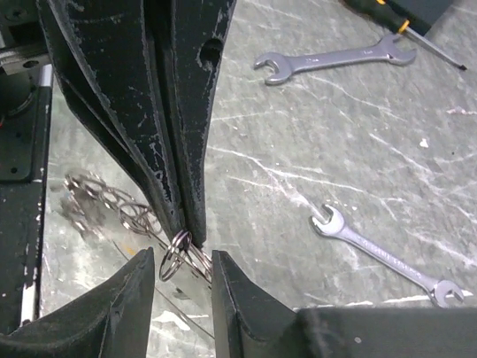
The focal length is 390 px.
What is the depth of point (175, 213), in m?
0.143
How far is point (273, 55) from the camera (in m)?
0.469
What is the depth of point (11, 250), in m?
0.354
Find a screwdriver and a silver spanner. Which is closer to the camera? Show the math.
Screwdriver: at (396, 19), depth ≈ 50.6 cm
Silver spanner: at (335, 229), depth ≈ 39.9 cm
Comparison: 39.9 < 50.6
Answer: silver spanner
